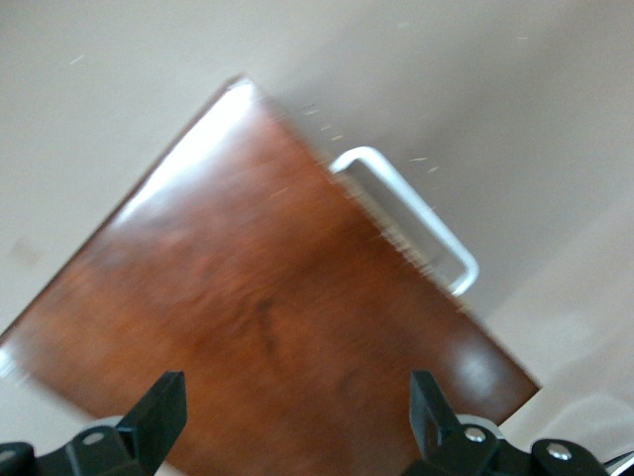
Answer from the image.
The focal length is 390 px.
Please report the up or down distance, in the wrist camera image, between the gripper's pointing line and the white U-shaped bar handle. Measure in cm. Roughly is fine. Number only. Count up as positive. 12
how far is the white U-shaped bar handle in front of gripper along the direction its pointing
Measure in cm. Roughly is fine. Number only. 16
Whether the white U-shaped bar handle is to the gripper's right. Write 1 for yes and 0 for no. 1
